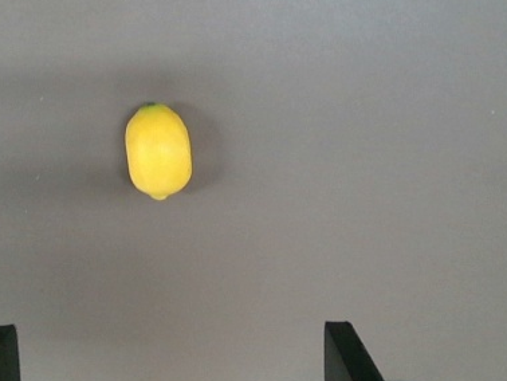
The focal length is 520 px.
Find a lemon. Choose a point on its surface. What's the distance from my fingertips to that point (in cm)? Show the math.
Where the fingertips would meet: at (171, 332), depth ≈ 16.4 cm
Lemon: at (156, 133), depth ≈ 47.1 cm
Ahead = object depth - fingertip depth = 47.1 - 16.4 = 30.7 cm
Right of the fingertips ≈ -3.4 cm
Down from the fingertips ≈ -6.8 cm
Total distance = sqrt(ahead^2 + right^2 + down^2) = sqrt(30.7^2 + (-3.4)^2 + (-6.8)^2) = 31.6 cm
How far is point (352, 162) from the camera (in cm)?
52.5
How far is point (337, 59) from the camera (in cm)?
50.3
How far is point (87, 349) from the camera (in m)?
0.59
